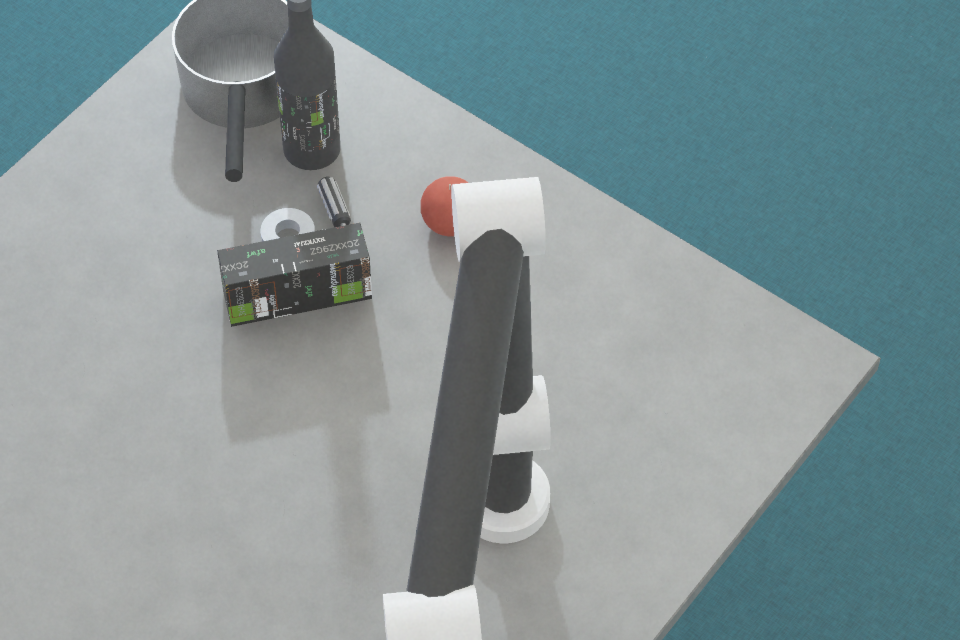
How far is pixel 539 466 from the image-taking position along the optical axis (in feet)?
9.234

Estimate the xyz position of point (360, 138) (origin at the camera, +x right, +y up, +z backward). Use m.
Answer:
(-0.158, 0.240, -3.132)

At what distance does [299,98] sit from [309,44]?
8.4 cm

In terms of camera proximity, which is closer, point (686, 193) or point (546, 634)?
point (546, 634)

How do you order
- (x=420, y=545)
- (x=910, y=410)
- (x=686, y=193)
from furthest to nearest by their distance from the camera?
(x=686, y=193)
(x=910, y=410)
(x=420, y=545)

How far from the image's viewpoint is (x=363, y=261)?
2.916 m

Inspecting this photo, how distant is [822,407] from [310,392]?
0.629 m

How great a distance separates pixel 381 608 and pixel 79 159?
0.776m

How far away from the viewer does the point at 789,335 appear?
2959mm

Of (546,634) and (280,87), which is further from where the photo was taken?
(280,87)

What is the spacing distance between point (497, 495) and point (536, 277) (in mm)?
374

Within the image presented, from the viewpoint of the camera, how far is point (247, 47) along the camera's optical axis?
3.214 meters

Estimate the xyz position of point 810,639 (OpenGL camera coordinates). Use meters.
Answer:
(0.478, -0.463, -3.424)

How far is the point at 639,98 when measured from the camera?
3.990 m

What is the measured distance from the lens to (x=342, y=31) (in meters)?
4.070

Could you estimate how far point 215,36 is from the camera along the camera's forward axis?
3.216m

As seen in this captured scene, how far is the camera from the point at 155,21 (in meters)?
4.081
